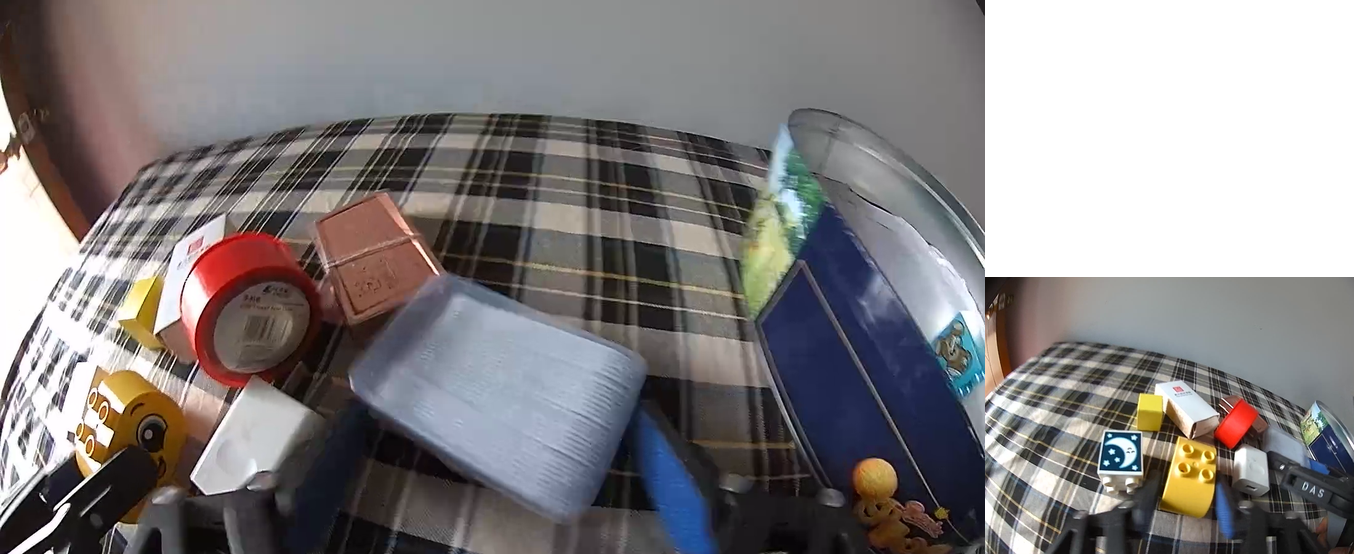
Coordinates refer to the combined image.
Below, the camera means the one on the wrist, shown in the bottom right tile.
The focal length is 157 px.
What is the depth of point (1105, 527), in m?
0.06
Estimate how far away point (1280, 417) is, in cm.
28.2
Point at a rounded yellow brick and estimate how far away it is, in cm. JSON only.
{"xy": [1189, 478], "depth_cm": 9.8}
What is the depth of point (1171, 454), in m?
0.15
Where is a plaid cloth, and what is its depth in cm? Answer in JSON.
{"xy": [1062, 403], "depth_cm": 15.1}
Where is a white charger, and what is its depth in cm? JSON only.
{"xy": [1251, 466], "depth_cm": 14.3}
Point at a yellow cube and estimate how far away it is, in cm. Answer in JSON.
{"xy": [1149, 415], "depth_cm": 14.9}
